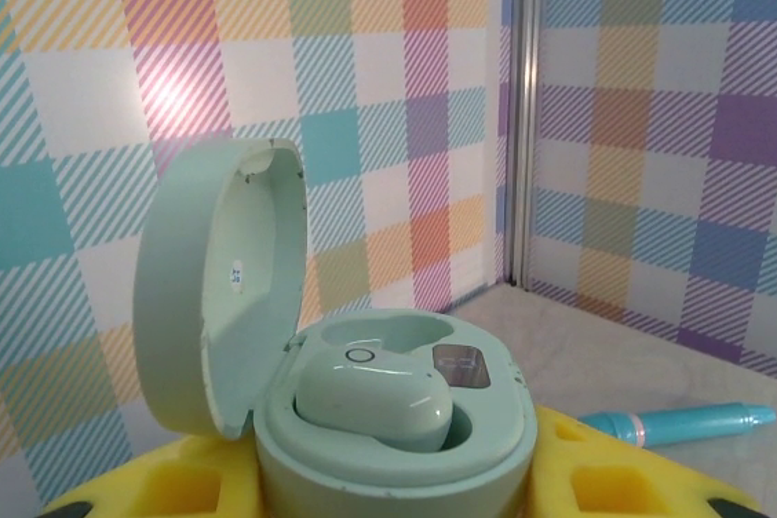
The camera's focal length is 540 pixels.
Which is further into the scene, the open pale green charging case or the lid?
Answer: the lid
What distance is the seated earbud from the camera at? Round it.
Answer: 3 inches
check: width of the seated earbud < 1 inch? Yes or no?
Answer: yes
